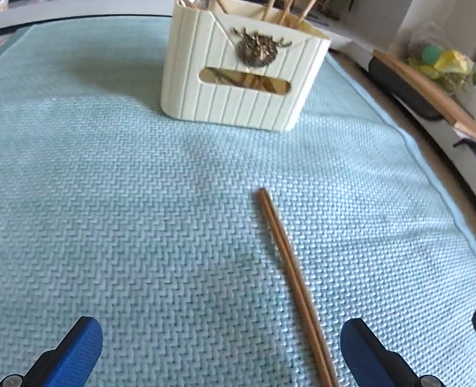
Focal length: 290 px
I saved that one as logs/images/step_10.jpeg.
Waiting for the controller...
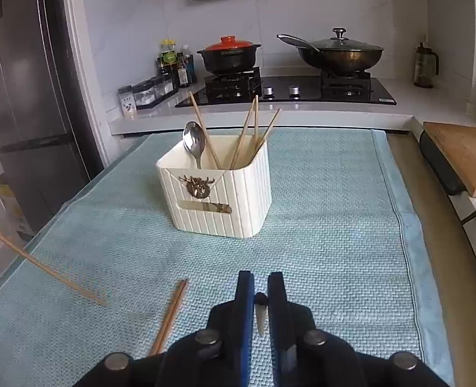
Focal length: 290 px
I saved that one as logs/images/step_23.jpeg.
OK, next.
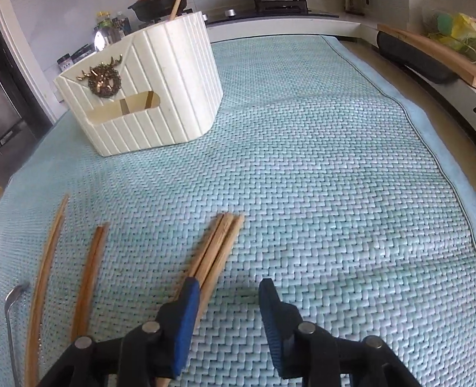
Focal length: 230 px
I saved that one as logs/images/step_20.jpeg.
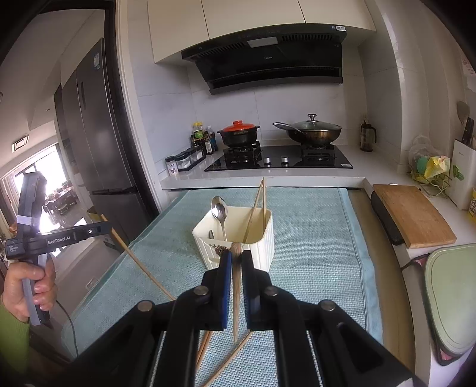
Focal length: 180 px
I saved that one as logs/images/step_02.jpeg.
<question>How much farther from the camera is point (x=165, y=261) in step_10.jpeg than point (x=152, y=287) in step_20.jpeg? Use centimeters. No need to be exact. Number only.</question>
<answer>6</answer>
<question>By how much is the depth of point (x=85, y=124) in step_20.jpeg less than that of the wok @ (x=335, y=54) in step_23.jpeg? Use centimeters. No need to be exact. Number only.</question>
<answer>61</answer>
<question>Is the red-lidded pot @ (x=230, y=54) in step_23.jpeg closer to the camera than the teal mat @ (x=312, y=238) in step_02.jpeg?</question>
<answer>No.</answer>
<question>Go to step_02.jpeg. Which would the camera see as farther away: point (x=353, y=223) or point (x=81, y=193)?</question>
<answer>point (x=81, y=193)</answer>
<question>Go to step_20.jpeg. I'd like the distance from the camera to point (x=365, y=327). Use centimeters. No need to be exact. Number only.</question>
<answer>10</answer>
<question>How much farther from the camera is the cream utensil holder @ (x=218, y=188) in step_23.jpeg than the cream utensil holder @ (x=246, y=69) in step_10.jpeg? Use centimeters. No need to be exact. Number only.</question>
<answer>15</answer>
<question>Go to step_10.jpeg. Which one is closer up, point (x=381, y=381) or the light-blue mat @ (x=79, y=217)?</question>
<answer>point (x=381, y=381)</answer>
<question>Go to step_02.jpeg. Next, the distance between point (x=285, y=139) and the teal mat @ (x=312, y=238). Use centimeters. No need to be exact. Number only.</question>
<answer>90</answer>
